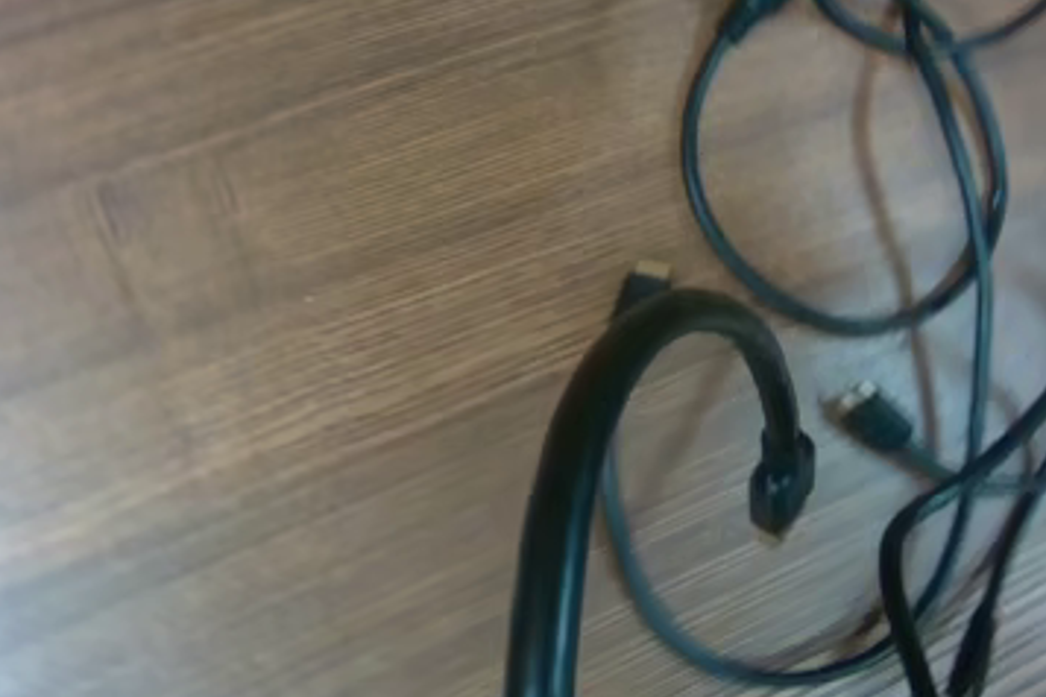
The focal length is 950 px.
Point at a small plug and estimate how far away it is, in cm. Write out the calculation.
Pixel: (865, 414)
Edge pixels: (844, 393), (900, 448)
Span in the image = √((900 − 844)² + (448 − 393)²) = 78 px
Real span ≈ 2.9 cm
Depth = focal length × real span ÷ span in the image = 950 × 2.9 ÷ 78 = 35.3 cm
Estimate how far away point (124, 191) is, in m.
0.284
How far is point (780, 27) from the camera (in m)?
0.349
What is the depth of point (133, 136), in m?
0.286
